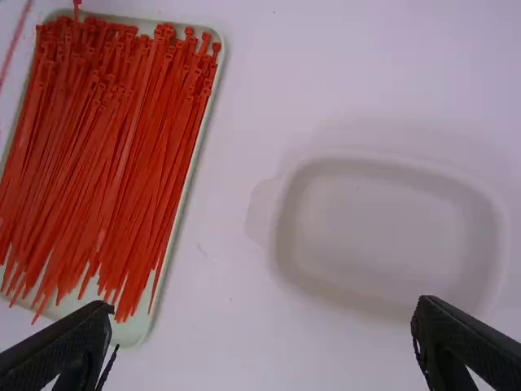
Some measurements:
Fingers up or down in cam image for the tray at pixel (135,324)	Down.
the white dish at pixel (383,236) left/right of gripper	Right.
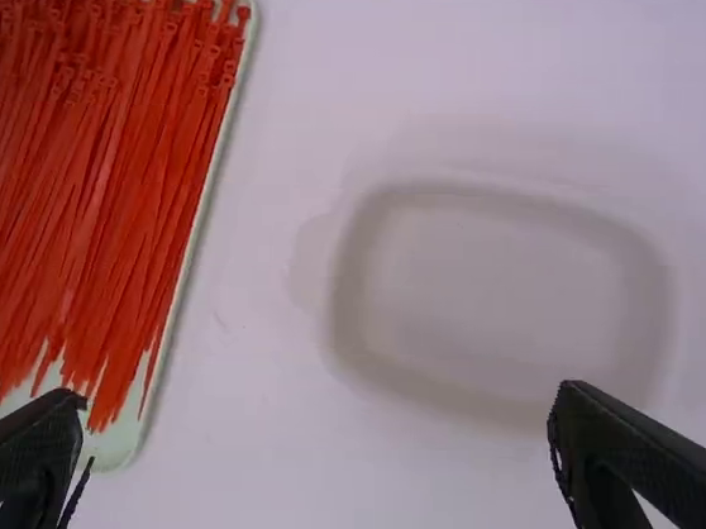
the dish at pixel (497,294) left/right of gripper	Right.
